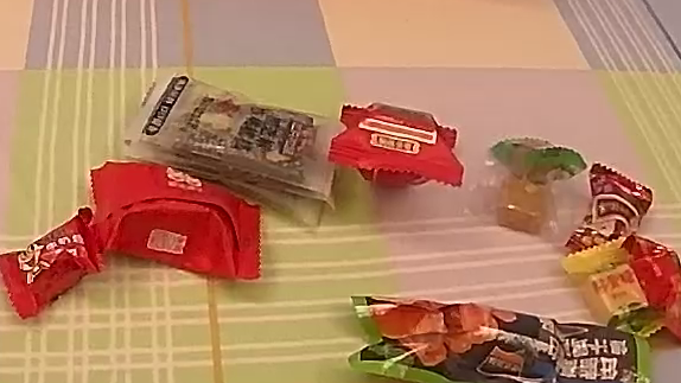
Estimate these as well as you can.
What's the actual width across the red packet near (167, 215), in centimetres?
about 3.4 cm
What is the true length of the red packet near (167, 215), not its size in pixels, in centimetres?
about 6.3 cm
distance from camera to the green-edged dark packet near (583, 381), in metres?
about 0.293 m
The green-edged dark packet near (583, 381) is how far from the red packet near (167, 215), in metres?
about 0.160 m
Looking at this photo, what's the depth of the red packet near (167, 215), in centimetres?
about 31.8 cm
